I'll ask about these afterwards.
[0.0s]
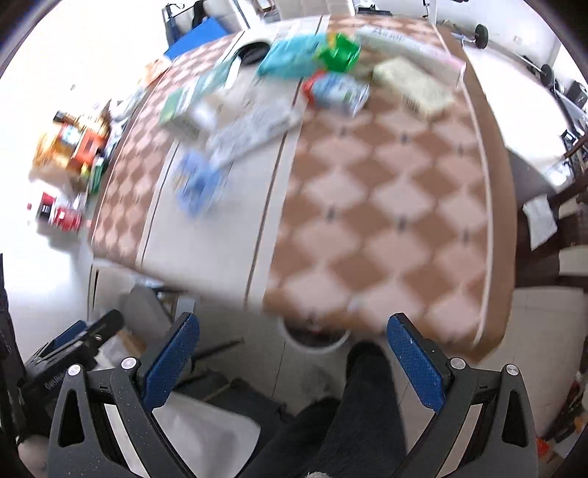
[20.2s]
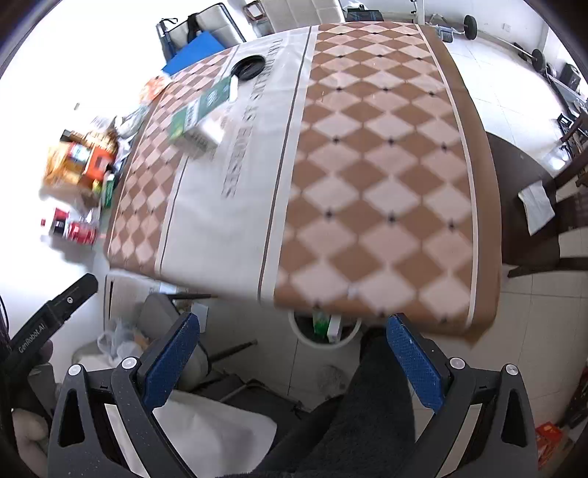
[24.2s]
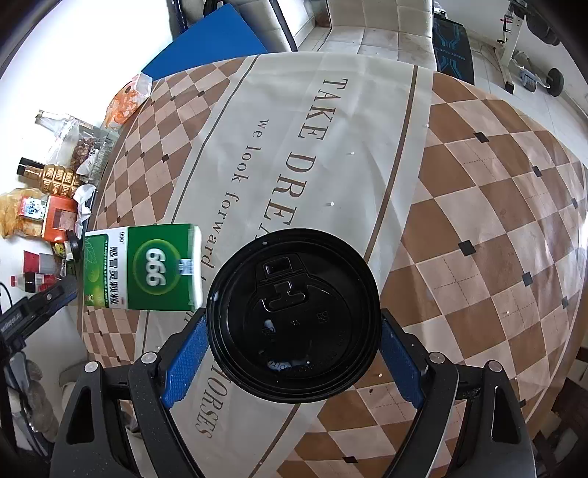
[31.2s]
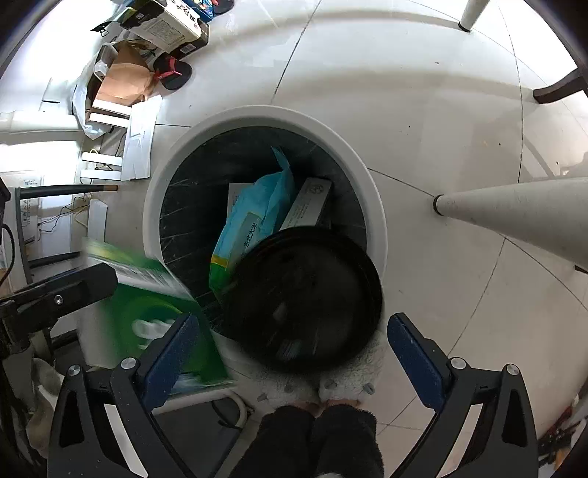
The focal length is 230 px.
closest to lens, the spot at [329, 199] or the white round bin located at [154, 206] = The white round bin located at [154, 206]
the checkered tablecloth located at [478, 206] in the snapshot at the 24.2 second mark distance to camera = 15.5 cm
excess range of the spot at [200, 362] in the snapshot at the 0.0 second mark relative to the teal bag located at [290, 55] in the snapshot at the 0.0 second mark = 78.6 cm
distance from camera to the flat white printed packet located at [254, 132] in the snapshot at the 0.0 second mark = 31.6 cm
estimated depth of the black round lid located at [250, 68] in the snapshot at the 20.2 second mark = 42.3 cm
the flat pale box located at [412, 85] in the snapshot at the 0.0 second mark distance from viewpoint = 23.8 cm
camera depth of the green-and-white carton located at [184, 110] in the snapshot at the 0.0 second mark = 30.1 cm
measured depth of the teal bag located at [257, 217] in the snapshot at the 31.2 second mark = 21.8 cm
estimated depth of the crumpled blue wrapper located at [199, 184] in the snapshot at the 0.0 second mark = 30.2 cm
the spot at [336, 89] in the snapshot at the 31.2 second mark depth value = 37.4 cm
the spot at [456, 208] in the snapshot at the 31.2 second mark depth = 27.9 cm
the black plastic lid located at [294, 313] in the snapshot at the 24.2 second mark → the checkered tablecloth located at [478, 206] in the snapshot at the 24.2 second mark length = 19.2 cm
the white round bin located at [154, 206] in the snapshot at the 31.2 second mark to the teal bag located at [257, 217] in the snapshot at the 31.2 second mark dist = 12.1 cm
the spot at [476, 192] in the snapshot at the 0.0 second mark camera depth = 20.3 cm
